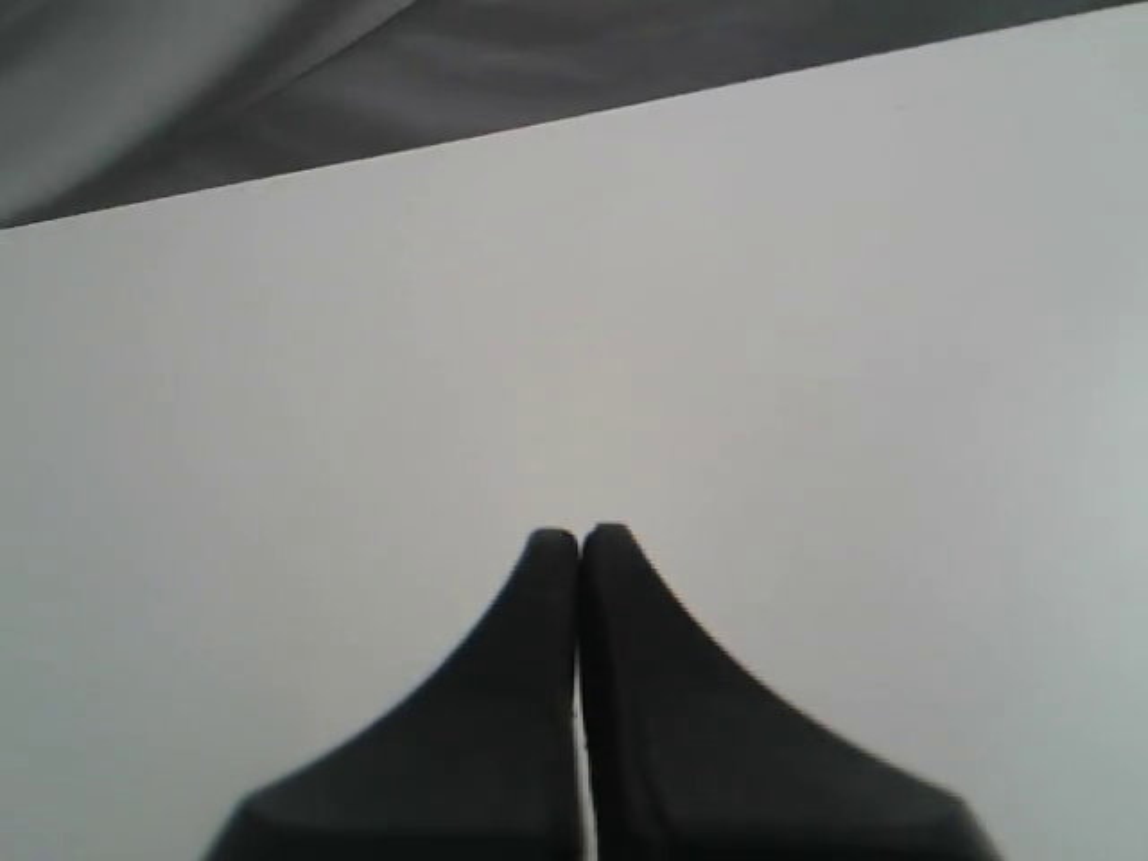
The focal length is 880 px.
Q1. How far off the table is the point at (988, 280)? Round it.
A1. Its height is 0.00 m.

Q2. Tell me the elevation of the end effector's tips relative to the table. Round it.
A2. The drop is 0.18 m.

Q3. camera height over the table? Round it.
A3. It's 0.29 m up.

